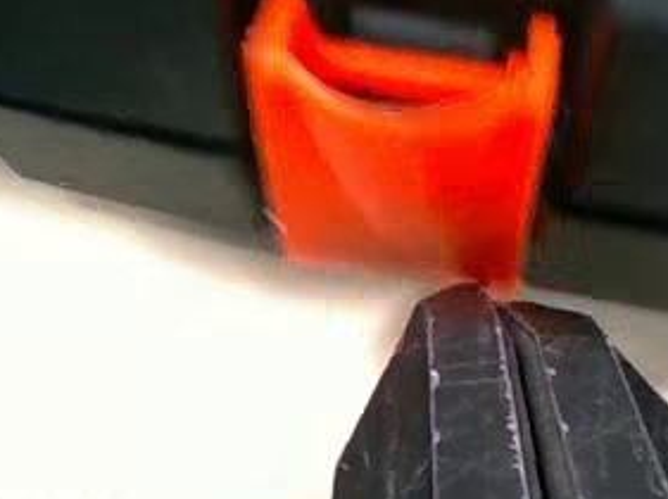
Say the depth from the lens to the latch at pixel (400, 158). 8.1 centimeters
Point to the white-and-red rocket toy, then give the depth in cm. not visible
